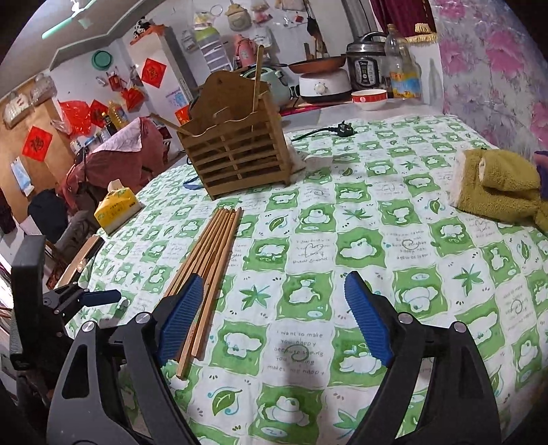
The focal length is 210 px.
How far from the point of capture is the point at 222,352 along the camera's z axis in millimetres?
138

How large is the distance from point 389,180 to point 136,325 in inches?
11.08

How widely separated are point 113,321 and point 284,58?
2536 millimetres

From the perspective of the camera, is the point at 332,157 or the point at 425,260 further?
the point at 332,157

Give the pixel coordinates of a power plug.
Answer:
(343, 128)

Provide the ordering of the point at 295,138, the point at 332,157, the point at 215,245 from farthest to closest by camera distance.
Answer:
1. the point at 295,138
2. the point at 332,157
3. the point at 215,245

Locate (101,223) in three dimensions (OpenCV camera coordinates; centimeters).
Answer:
(-40.9, 0.9, 37.6)

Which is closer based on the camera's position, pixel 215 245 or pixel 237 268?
pixel 237 268

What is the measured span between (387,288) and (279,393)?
108 millimetres

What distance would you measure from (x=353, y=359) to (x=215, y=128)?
0.30 meters

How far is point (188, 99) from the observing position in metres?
2.04

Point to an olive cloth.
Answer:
(500, 185)

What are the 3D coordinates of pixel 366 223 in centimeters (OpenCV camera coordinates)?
(9.2, 0.5, 19.6)

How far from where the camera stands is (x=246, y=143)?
0.931ft

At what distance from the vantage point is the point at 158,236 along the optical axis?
0.31m

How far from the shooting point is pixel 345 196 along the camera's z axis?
0.24 meters

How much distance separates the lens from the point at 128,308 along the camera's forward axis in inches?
7.84

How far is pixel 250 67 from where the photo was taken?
1633 mm

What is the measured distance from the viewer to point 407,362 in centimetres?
4.6
